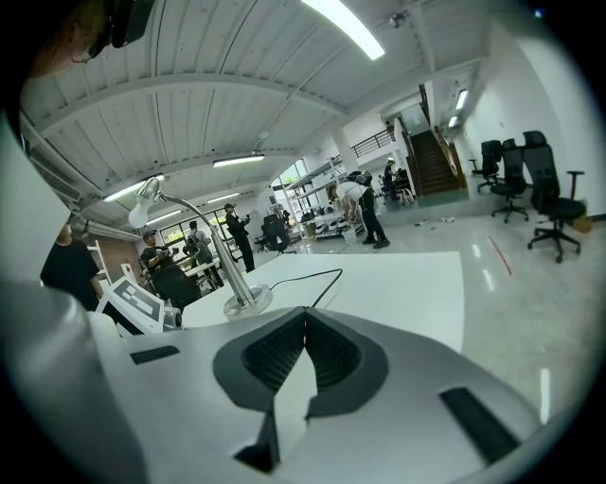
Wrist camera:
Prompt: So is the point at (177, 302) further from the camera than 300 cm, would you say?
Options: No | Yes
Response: No

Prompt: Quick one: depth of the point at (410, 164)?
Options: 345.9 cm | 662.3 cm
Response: 345.9 cm

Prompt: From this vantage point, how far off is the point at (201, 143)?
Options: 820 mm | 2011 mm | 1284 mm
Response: 2011 mm

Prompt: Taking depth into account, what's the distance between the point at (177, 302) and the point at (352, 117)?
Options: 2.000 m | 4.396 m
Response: 4.396 m

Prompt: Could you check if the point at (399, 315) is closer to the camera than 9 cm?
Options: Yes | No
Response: No

